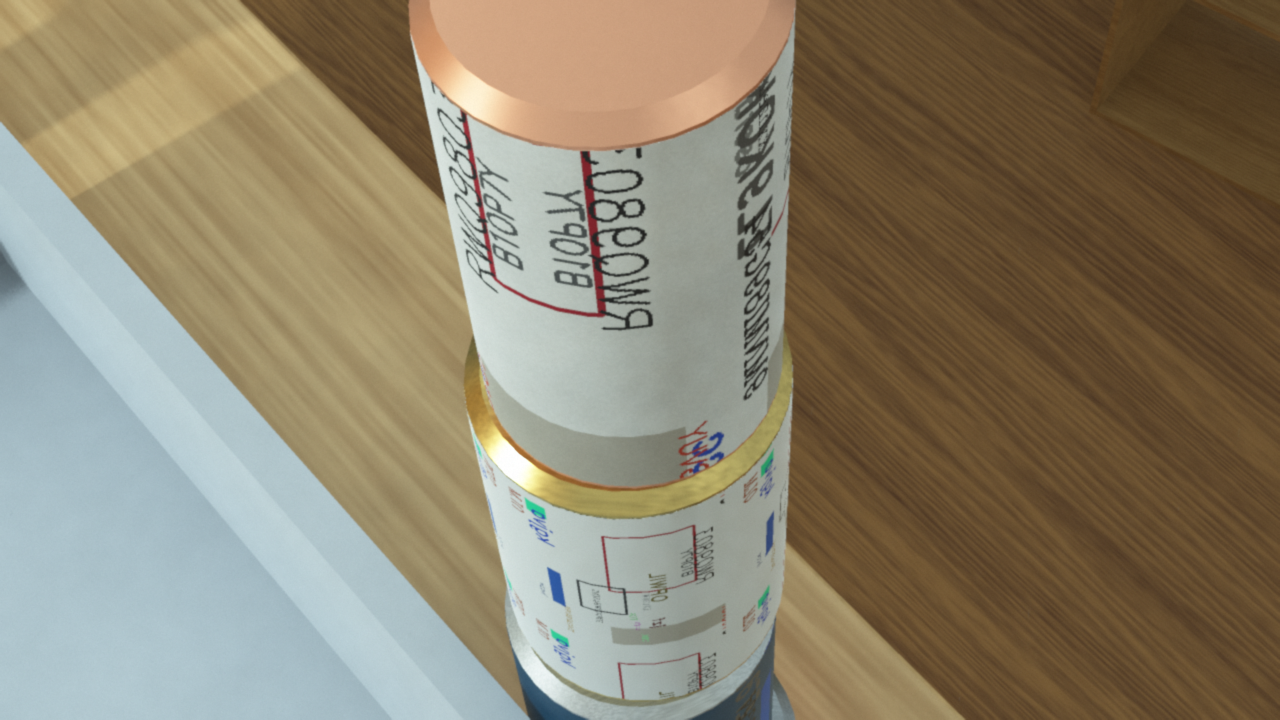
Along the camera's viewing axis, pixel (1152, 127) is 1895 millimeters out.
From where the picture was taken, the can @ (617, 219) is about 323 millimeters away.
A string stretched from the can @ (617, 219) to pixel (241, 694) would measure 386 millimeters.
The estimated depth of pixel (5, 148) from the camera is 642 millimeters.
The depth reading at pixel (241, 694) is 658 millimeters.
